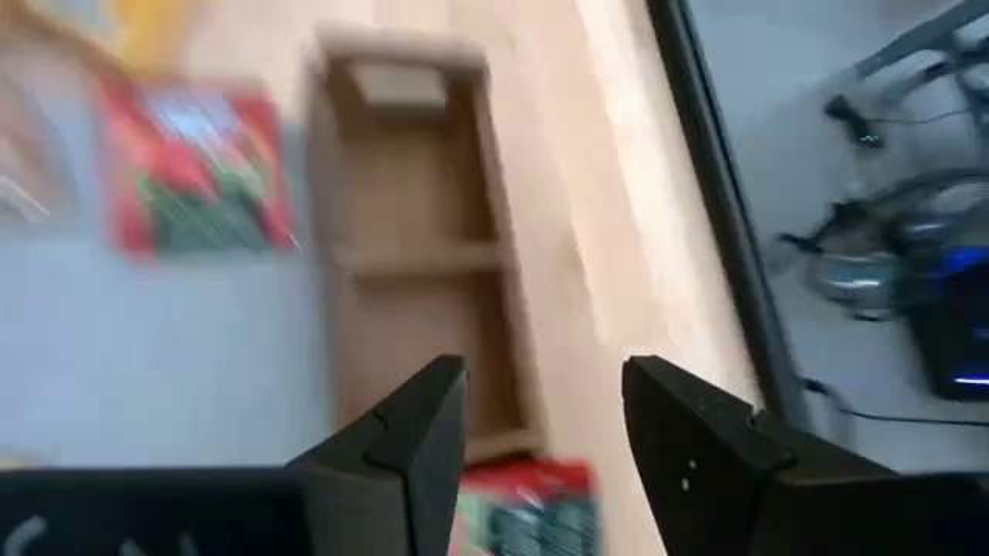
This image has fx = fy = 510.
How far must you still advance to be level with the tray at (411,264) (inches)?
3.6 inches

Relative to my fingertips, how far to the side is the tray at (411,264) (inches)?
1.7 inches left

